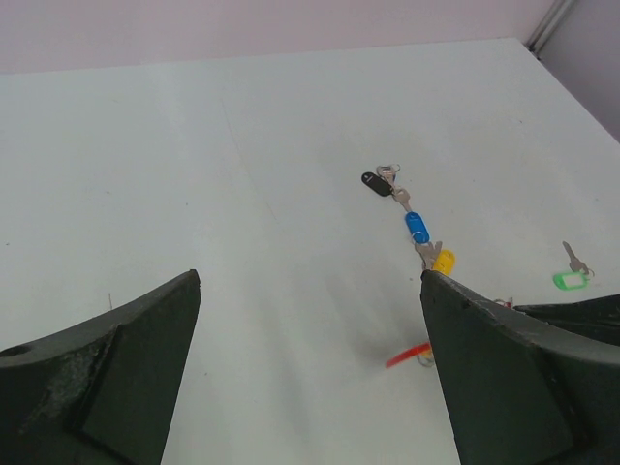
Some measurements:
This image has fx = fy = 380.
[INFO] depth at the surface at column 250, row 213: 0.471 m
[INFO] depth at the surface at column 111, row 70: 0.558 m
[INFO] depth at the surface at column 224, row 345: 0.384 m
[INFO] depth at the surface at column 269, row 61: 0.630 m
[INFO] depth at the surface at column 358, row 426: 0.366 m
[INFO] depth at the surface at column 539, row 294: 0.482 m
